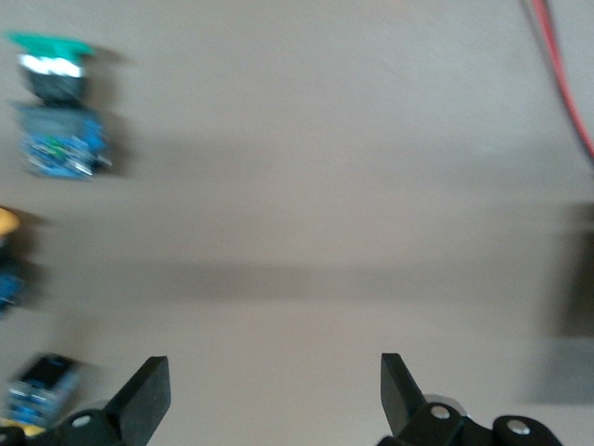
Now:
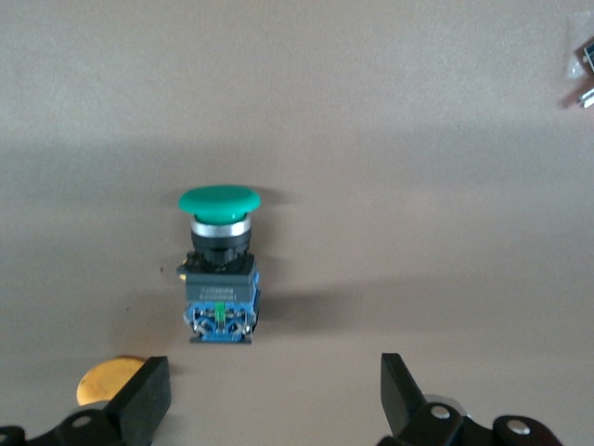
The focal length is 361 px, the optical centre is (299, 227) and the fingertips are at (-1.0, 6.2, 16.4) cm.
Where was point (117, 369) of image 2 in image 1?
out of view
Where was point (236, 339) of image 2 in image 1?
[75, 176]
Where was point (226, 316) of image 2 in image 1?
[63, 152]
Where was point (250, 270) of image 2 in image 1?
[82, 111]
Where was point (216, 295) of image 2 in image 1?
[50, 130]
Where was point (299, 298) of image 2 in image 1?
[141, 154]
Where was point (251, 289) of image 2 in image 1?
[86, 131]
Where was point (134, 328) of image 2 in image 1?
out of view
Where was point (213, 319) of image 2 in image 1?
[50, 154]
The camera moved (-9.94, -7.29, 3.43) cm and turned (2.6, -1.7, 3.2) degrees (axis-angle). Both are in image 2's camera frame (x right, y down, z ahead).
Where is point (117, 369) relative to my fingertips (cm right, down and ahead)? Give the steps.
Same point in image 1: out of view, so can't triangulate
Depth by eye: about 20.8 cm
Right of the camera: about -10.6 cm
Down from the camera: about 8.3 cm
From the fingertips = (right, down, depth) - fingertips = (-10.6, 8.3, 20.8) - (-1.0, 6.2, 16.4) = (-9.6, 2.1, 4.4) cm
Between the fingers? no
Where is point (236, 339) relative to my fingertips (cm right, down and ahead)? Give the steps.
Same point in image 1: (75, 176)
Lens distortion: small
Corrected for the turn = (75, 176) rotated by (-2.6, 1.7, -3.2) degrees = (89, 205)
Disparity in x = 89 - 236 = -147 px
Pixels from centre = 89 - 299 = -210 px
Depth = (focal length * move right - pixels from centre * move ahead) / disparity = (361 * (-9.94) - (-210) * 3.43) / (-147) = (-3588.34 - (-720.3)) / (-147) = -2868.04 / (-147) = 19.5 cm
Right of the camera = (x - centre x) * depth / focal length = (236 - 299) * 19.5 / 361 = -3.4 cm
Down from the camera = (y - centre y) * depth / focal length = (339 - 227) * 19.5 / 361 = 6.0 cm
From the fingertips = (right, down, depth) - fingertips = (-3.4, 6.0, 19.5) - (-1.0, 6.2, 16.4) = (-2.4, -0.2, 3.1) cm
Between the fingers? no
